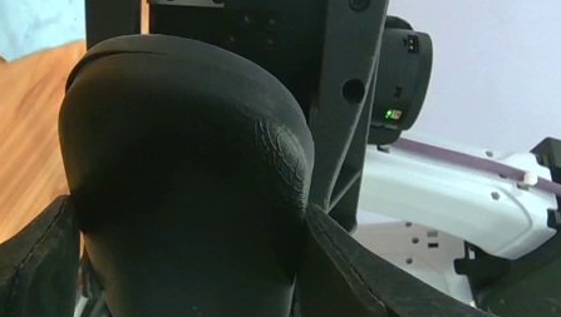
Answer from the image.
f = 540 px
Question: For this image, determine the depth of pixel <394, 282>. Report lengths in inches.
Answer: Pixel <394, 282> sits about 3.6 in away.

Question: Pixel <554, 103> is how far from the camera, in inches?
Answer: Close to 29.2 in.

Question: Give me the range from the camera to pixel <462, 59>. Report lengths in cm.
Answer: Close to 72.2 cm.

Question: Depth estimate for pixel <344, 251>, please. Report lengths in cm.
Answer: 10.6 cm, roughly.

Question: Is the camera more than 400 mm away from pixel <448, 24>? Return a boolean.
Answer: True

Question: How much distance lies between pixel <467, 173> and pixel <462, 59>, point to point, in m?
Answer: ~0.384 m

